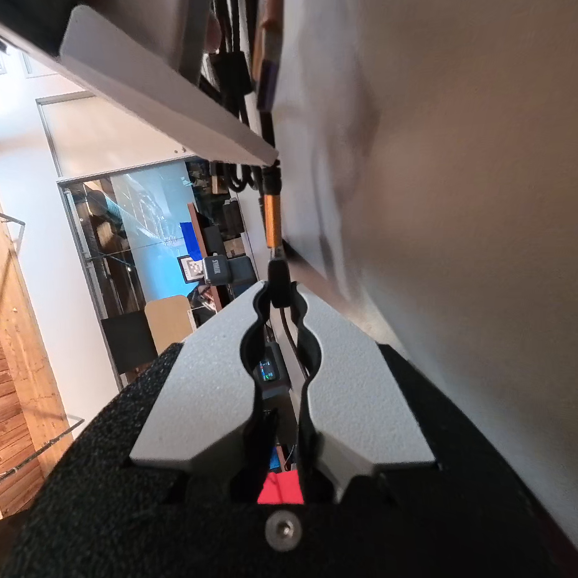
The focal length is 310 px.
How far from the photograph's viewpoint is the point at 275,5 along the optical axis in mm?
93

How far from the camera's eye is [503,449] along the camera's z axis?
0.206 ft

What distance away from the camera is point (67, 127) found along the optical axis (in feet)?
12.401

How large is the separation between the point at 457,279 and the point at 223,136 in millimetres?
84

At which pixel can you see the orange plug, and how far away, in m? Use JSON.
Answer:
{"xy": [273, 222], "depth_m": 0.130}

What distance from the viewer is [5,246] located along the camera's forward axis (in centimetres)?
344.4

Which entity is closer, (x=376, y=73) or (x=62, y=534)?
(x=62, y=534)

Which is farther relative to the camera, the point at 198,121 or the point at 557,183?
the point at 198,121

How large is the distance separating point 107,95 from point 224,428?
0.099 metres

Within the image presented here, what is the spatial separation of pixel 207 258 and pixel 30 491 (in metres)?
4.253

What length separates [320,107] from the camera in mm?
114

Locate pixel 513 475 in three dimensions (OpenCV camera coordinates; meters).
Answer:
(0.045, 0.038, 0.060)

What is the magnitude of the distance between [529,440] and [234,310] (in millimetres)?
86

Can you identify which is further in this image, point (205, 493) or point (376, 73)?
point (376, 73)

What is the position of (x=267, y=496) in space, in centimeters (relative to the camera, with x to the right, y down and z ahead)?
(-1.8, 16.2, 22.5)

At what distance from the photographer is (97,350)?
361.5cm

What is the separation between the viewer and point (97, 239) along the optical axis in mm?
3778

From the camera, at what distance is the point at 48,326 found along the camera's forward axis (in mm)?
3529
